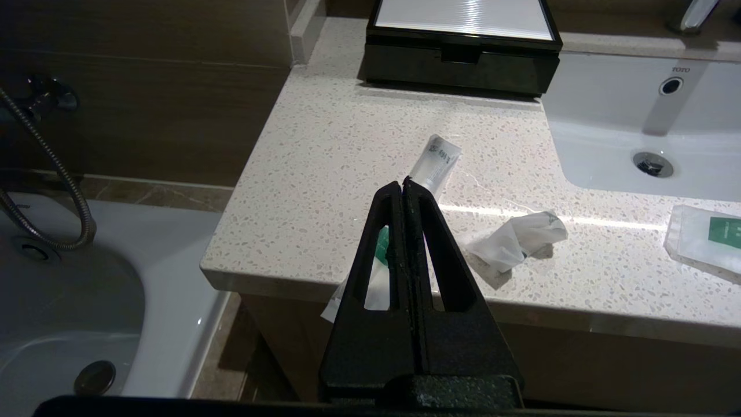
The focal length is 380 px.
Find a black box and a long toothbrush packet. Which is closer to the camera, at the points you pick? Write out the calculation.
Black box: at (463, 40), depth ≈ 40.6 cm
Long toothbrush packet: at (434, 162), depth ≈ 35.3 cm
Comparison: 35.3 < 40.6
Closer: long toothbrush packet
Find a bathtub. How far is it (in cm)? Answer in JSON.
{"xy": [69, 325], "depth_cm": 87.7}
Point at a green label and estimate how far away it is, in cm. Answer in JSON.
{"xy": [726, 231], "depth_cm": 29.7}
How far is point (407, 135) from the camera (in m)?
0.400
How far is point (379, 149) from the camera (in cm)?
38.6
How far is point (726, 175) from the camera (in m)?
0.567
